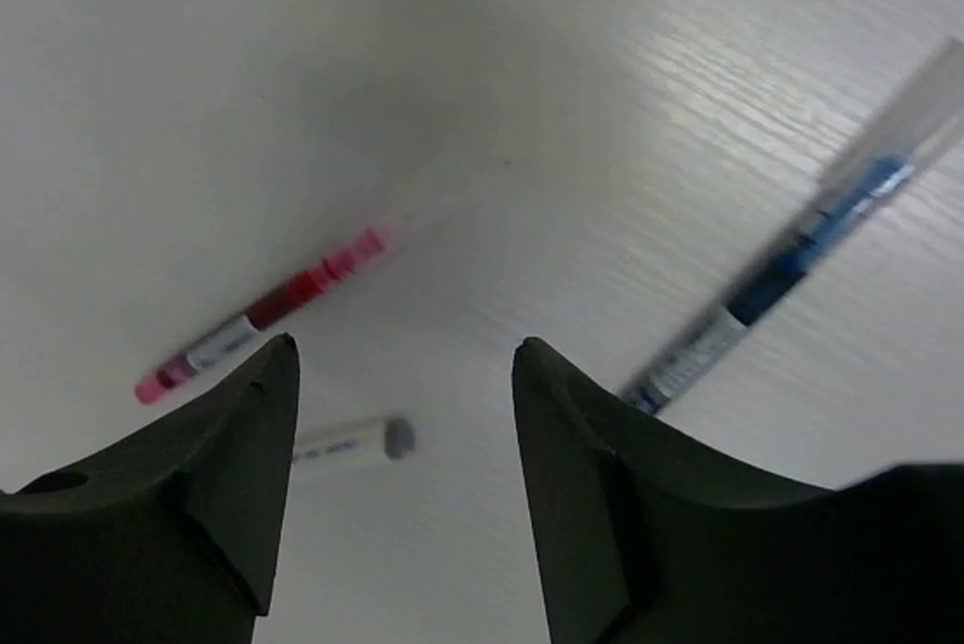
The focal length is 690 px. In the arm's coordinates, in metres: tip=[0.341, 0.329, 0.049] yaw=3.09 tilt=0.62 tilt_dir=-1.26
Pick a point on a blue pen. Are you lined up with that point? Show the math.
Blue pen: at (919, 126)
Where the gripper would land if lowered straight down: (457, 265)
Offset right in the image: about 0.116 m
Offset up in the image: about 0.044 m
Image right, in the arm's axes = (cos(yaw), sin(yaw)) = (cos(3.09), sin(3.09)) = (-0.999, 0.052)
Image up, in the arm's axes = (-sin(yaw), cos(yaw)) = (-0.052, -0.999)
Move = offset right * image right + offset up * image up = 0.116 * (-0.999, 0.052) + 0.044 * (-0.052, -0.999) = (-0.118, -0.038) m
Goal = tip + move = (0.341, 0.329) + (-0.118, -0.038) = (0.223, 0.291) m
Length of the move = sqrt((-0.118)^2 + (-0.038)^2) = 0.124 m
Lined up (within 0.02 m)? 0.124 >= 0.02, so no
